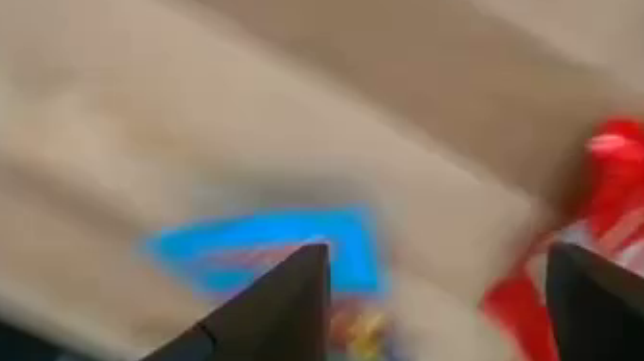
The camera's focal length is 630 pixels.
**Figure out whether the red candy @ <619, 231> lies left or right of the hand.**
right

**remaining TCP advance to the red candy @ <619, 231>, in mm? Digits only.**
82

